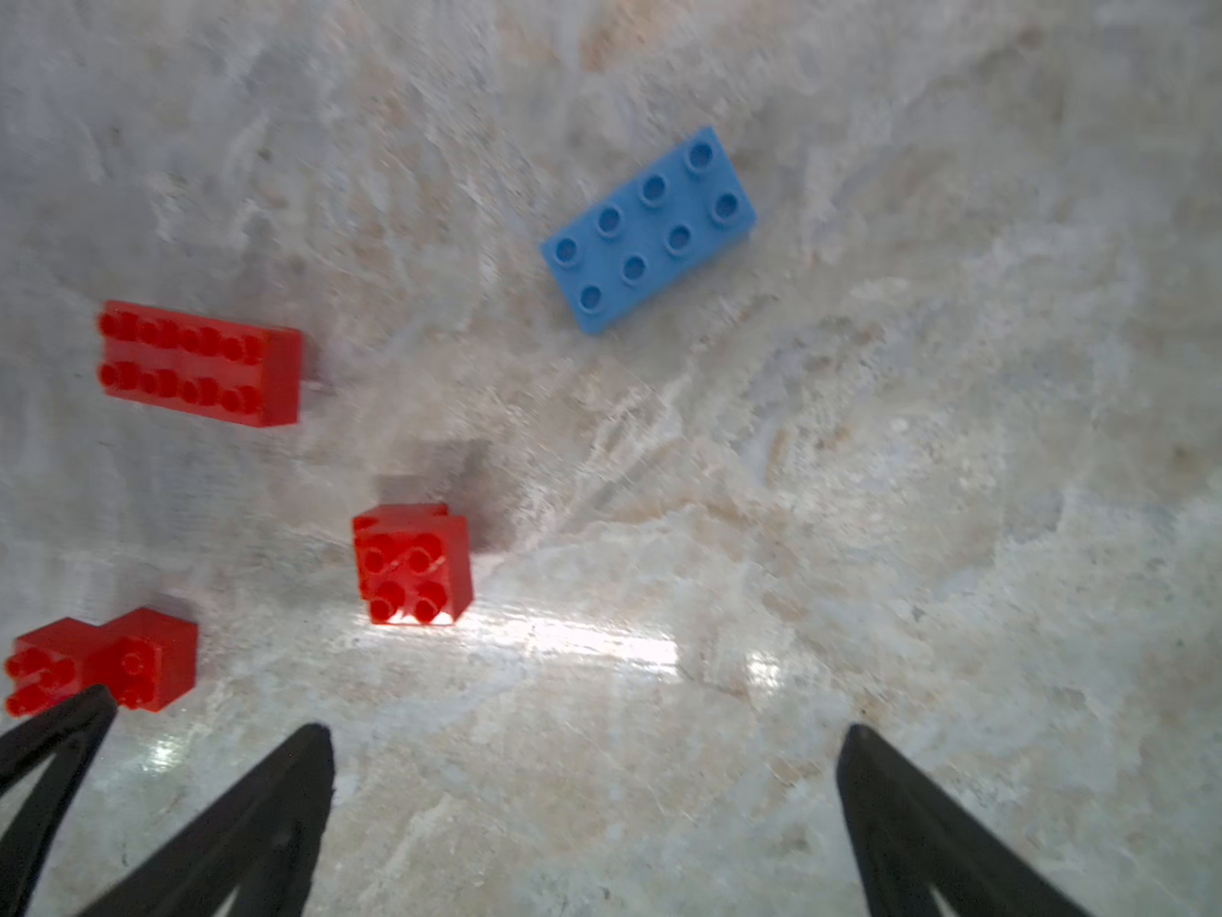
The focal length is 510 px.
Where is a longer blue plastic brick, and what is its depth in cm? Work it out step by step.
Location: (680, 212)
Opposite edges: (561, 290), (736, 174)
Span in the image = sqrt((736 - 561)^2 + (290 - 174)^2) = 210 px
Physical span ≈ 6.4 cm
Distance = focal length * physical span / span in the image = 510 * 6.4 / 210 = 15.5 cm
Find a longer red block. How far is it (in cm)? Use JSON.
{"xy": [195, 364], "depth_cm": 17.7}
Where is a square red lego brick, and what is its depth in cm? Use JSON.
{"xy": [415, 578], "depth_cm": 17.5}
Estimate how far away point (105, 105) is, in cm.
20.9
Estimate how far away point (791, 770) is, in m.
0.20
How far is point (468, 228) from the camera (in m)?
0.19
